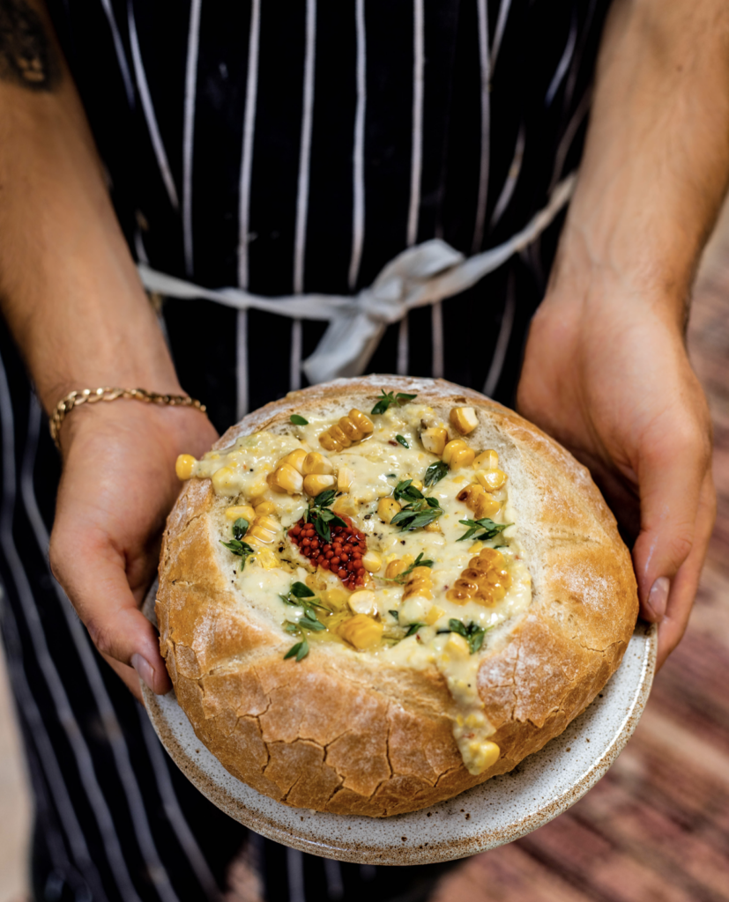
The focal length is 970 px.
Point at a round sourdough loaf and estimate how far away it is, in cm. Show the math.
Position in the image: (362, 693)
Endpoints: (182, 705), (629, 560)
Apparent size = √((629 − 182)² + (705 − 560)²) = 470 px
Real size ≈ 19.3 cm
Distance = focal length × real size ÷ apparent size = 970 × 19.3 ÷ 470 = 39.8 cm
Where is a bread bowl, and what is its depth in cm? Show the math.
Position in the image: (405, 669)
Endpoints: (159, 639), (625, 553)
Apparent size = √((625 − 159)² + (639 − 553)²) = 474 px
Real size ≈ 19.7 cm
Distance = focal length × real size ÷ apparent size = 970 × 19.7 ÷ 474 = 40.3 cm
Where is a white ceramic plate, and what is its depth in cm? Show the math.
Position in the image: (445, 819)
Endpoints: (203, 794), (614, 757)
Apparent size = √((614 − 203)² + (794 − 757)²) = 413 px
Real size ≈ 17.4 cm
Distance = focal length × real size ÷ apparent size = 970 × 17.4 ÷ 413 = 40.9 cm
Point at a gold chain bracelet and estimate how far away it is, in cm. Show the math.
Position in the image: (114, 395)
Endpoints: (54, 410), (204, 404)
Apparent size = √((204 − 54)² + (410 − 404)²) = 150 px
Real size ≈ 7.8 cm
Distance = focal length × real size ÷ apparent size = 970 × 7.8 ÷ 150 = 50.4 cm
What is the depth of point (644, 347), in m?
0.493
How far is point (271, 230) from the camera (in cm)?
53.2
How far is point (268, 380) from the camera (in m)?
0.582
